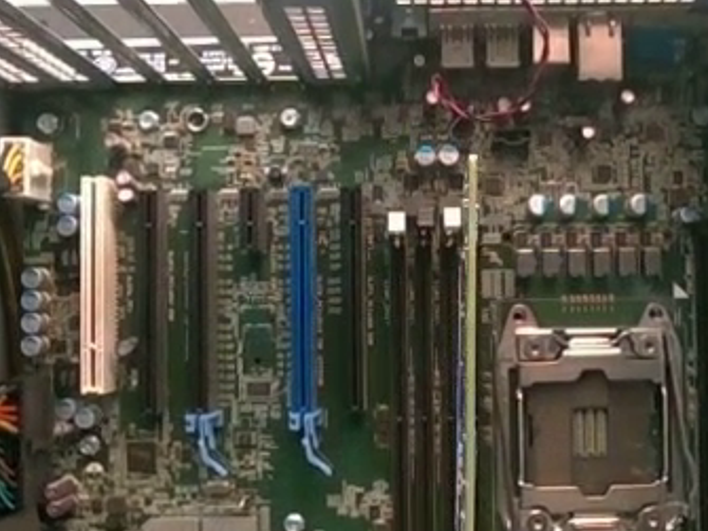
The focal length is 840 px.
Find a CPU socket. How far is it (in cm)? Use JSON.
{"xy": [592, 449], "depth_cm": 33.8}
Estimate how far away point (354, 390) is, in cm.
33.4
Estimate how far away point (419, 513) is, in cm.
33.6
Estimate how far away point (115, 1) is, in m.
0.247
